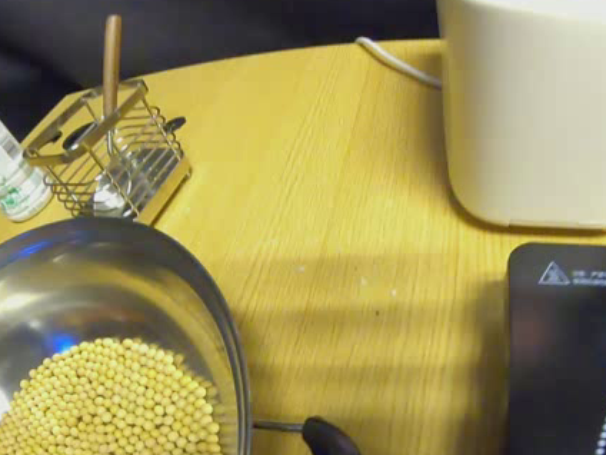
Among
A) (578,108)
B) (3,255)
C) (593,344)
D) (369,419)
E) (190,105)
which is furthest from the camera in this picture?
(190,105)

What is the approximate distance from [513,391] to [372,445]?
0.083 metres

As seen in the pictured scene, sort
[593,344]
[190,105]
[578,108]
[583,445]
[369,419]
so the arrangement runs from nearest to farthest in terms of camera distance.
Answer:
[583,445] < [593,344] < [578,108] < [369,419] < [190,105]

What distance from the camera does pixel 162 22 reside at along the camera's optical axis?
610 mm

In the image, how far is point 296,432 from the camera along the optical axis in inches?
8.59

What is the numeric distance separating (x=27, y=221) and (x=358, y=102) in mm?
374

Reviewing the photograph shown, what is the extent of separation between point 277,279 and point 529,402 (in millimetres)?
187

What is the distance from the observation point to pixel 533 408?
0.516 feet

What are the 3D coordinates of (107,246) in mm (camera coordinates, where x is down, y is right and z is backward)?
(11, -110, -247)

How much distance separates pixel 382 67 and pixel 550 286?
14.80 inches

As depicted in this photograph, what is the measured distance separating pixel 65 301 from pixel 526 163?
294mm

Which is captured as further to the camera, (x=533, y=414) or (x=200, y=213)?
(x=200, y=213)

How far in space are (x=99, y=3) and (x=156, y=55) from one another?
5.39 inches

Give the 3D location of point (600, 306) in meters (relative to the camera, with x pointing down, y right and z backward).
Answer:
(0.037, 0.137, -0.179)

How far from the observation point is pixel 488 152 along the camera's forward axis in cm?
24.4

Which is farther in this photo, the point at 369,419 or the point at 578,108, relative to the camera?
the point at 369,419

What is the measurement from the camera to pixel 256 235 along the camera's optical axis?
343mm

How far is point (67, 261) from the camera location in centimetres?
26.0

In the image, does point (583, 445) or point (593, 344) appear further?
point (593, 344)

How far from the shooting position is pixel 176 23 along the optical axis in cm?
61.4

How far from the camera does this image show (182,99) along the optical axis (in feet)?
1.842

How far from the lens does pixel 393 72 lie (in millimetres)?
477

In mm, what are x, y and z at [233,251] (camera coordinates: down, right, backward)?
(19, -50, -337)
